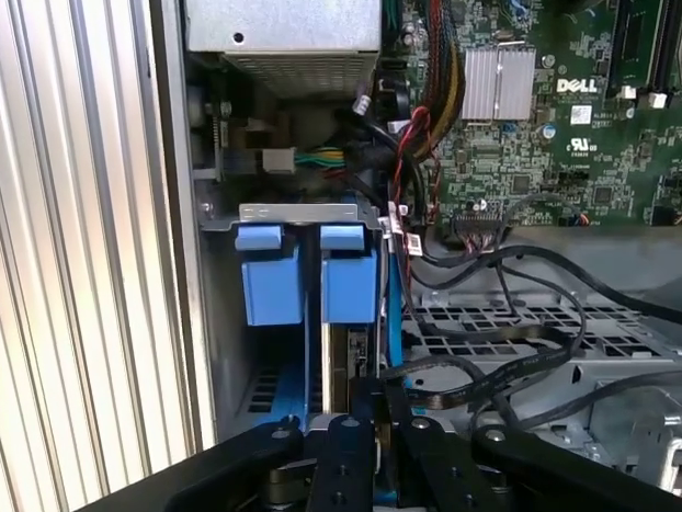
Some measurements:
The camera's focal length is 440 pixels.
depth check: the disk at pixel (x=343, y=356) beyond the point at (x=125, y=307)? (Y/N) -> N
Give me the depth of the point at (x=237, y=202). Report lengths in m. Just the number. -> 0.184
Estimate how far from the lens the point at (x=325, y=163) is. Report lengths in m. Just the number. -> 0.232
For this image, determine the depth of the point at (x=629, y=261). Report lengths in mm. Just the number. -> 333
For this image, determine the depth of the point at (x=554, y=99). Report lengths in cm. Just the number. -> 29.0
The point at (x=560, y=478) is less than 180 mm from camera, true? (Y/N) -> Y
